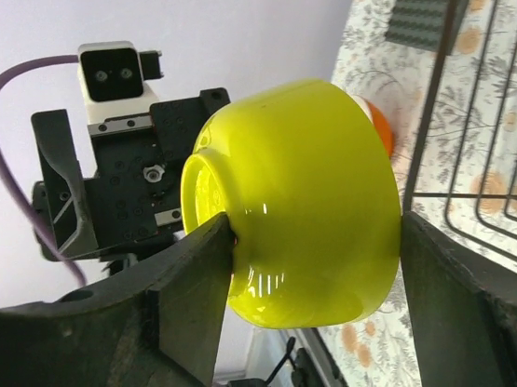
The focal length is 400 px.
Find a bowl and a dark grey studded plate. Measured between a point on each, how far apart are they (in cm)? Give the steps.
Bowl: at (287, 166), depth ≈ 13.0 cm
Dark grey studded plate: at (421, 6), depth ≈ 47.6 cm
Offset in the image plane ≈ 23.2 cm
Depth offset = 47.6 - 13.0 = 34.6 cm
Straight-line distance = √(offset in the image plane² + depth offset²) = √(23.2² + 34.6²) = 41.7 cm
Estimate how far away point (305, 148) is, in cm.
13.4
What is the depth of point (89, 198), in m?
0.27
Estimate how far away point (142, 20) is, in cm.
59.1
